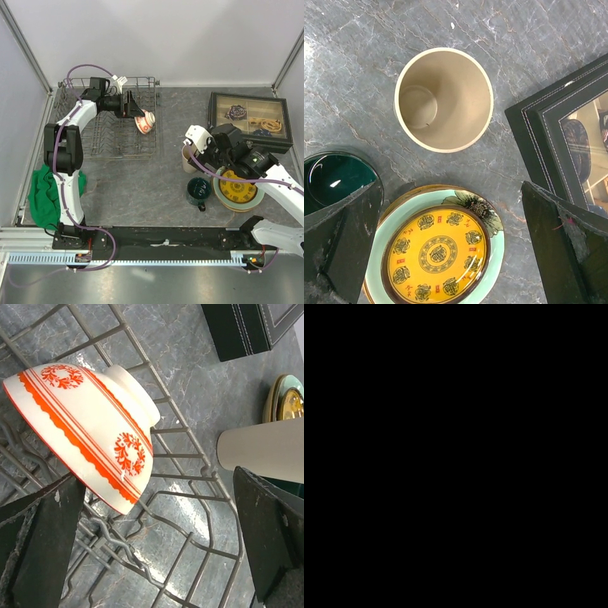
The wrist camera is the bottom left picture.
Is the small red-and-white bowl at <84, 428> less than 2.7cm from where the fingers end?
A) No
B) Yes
A
